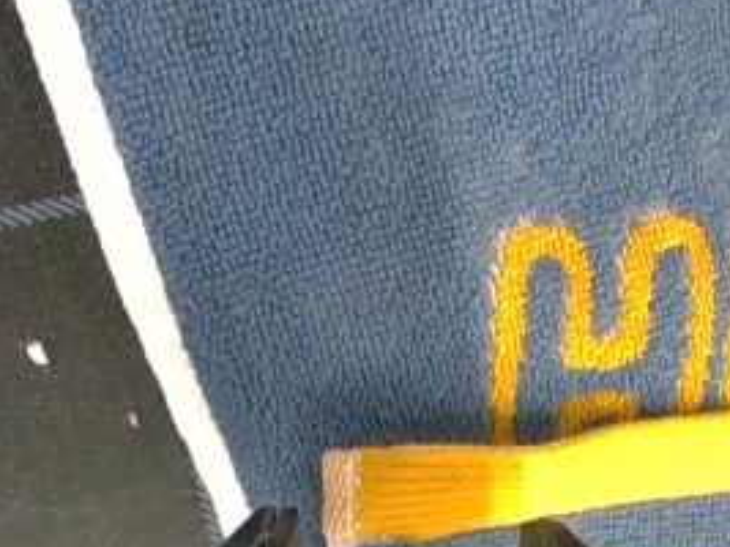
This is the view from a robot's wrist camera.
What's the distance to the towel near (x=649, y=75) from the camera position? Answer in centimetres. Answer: I'd say 15.7 cm.
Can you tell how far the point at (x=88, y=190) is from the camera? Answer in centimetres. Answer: Estimated at 14.9 cm.
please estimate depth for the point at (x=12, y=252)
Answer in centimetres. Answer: That's 15.8 cm.
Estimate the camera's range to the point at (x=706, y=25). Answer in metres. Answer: 0.157 m.
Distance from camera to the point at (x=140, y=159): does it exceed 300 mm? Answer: no
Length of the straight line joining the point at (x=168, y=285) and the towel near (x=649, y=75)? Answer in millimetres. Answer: About 75 mm, straight-line.
